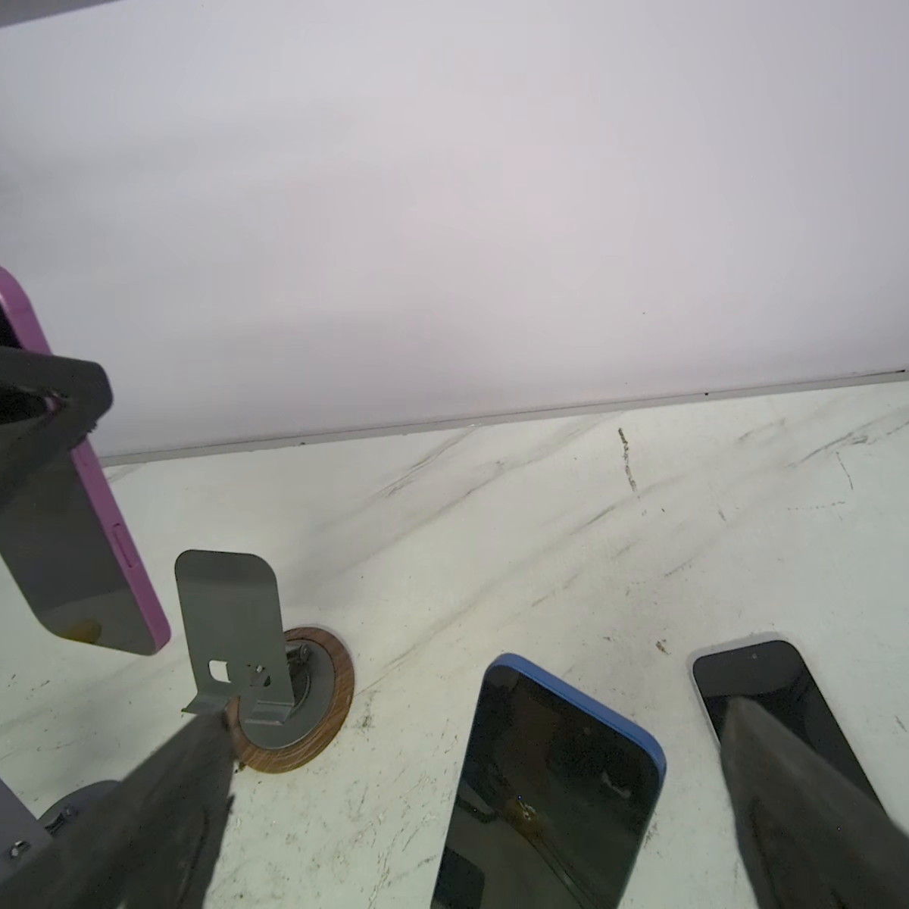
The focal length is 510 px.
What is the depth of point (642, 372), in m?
0.516
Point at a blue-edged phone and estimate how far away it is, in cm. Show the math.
Pixel: (562, 774)
Edge pixels: (460, 777), (648, 822)
Size in the image = √((648 - 460)² + (822 - 777)²) = 193 px
Physical size ≈ 7.7 cm
Distance = focal length · physical size / size in the image = 510 · 7.7 / 193 = 20.3 cm
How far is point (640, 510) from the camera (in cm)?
43.2
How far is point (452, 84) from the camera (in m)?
0.351
